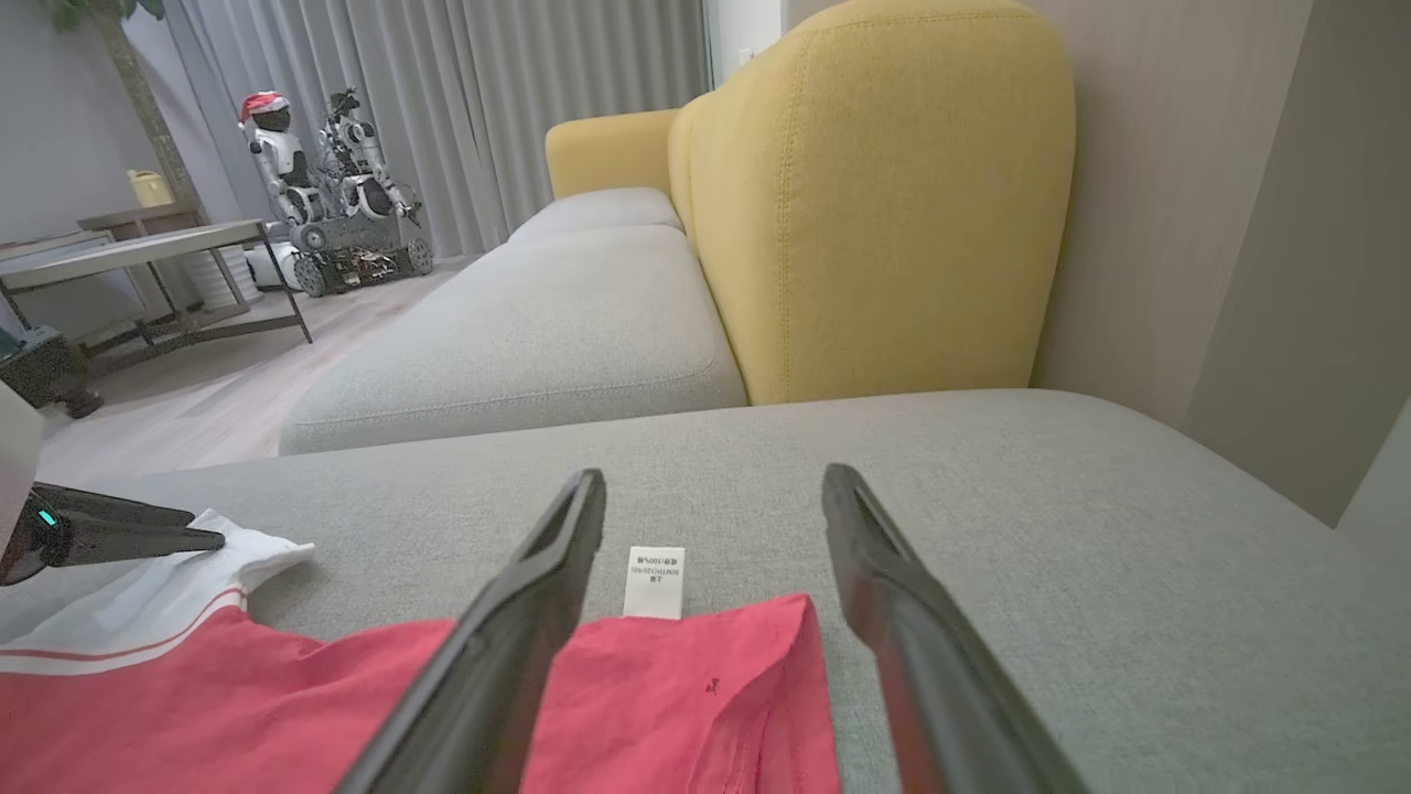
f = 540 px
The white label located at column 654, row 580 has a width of 3 centimeters.
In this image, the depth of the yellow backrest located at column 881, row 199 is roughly 49 centimeters.
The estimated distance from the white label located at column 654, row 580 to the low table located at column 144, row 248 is 235 centimeters.
